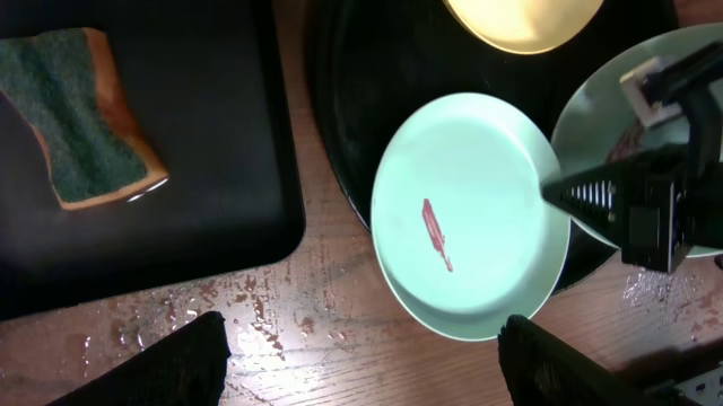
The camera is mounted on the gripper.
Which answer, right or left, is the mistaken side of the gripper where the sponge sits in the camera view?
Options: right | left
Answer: right
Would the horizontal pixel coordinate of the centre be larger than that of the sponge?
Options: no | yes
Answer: yes
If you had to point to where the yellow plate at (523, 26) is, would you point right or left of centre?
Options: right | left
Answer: right
